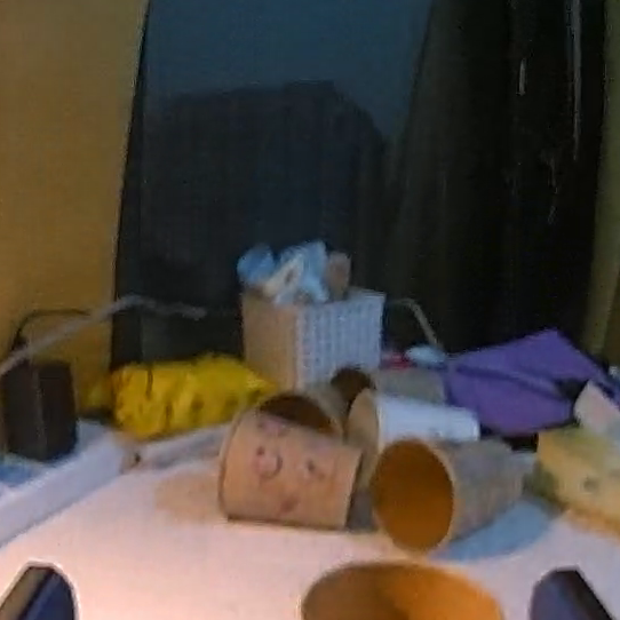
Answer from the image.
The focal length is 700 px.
Q1. The camera is staying still. Which way should the white power strip move so it's centred from side to side in the photo?
1: left 2: right
A1. 2

Q2. Which horizontal direction does the white power strip take toward the plain brown paper cup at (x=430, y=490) in this image, right or left?
1: left 2: right
A2. 2

